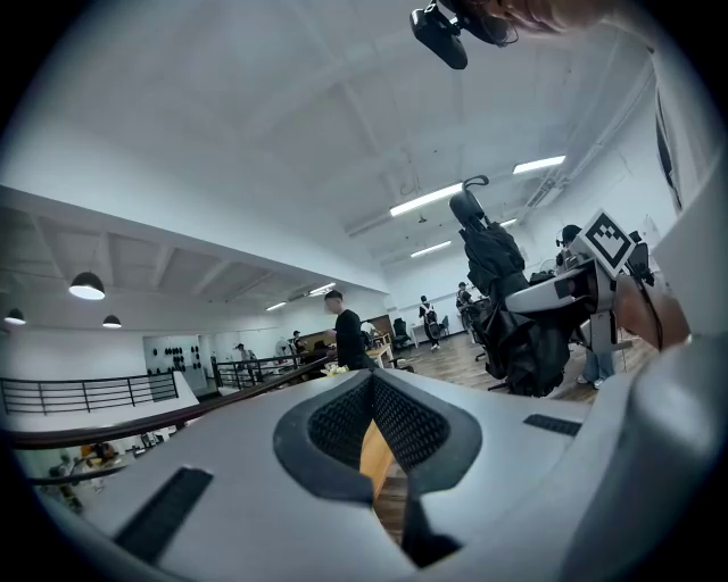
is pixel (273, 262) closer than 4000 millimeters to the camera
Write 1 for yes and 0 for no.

1

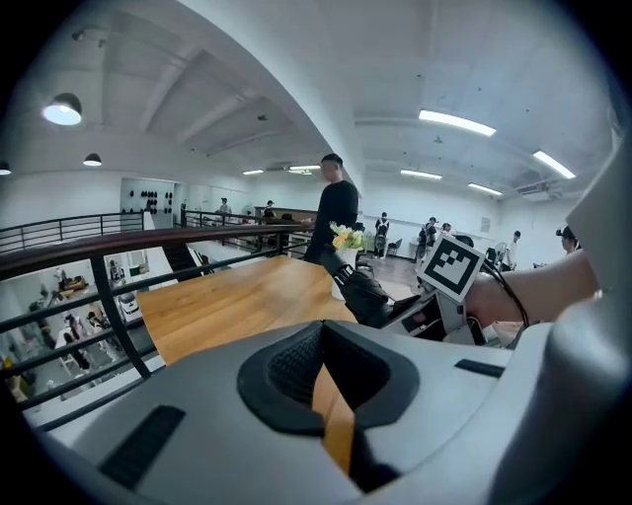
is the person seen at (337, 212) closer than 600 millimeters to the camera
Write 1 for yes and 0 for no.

0

